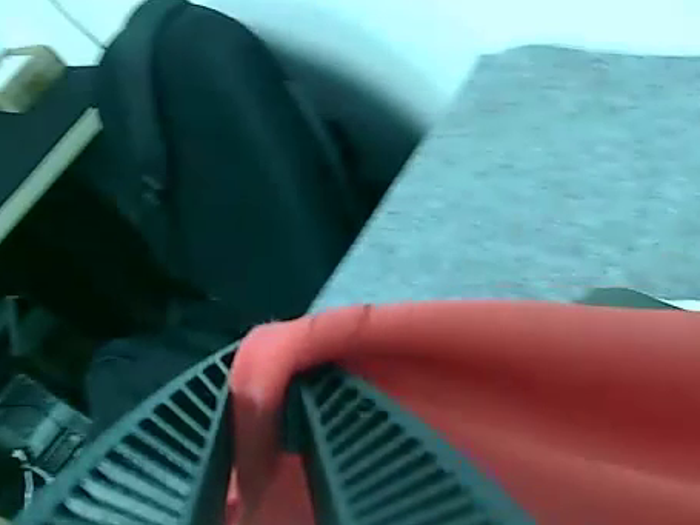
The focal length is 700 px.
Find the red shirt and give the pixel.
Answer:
(560,438)

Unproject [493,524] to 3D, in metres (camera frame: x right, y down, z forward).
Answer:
(0.017, 0.031, 0.086)

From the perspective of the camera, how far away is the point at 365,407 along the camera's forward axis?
0.108 m

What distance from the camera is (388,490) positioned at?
0.092m

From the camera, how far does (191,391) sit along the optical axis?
0.111m

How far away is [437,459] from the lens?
0.095 m

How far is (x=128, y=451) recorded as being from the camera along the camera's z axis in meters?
0.096

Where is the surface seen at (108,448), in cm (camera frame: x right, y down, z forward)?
(-3.3, 2.6, 9.6)

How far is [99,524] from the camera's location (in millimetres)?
85

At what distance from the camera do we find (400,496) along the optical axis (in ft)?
0.298

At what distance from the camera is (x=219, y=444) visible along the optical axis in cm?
10.6
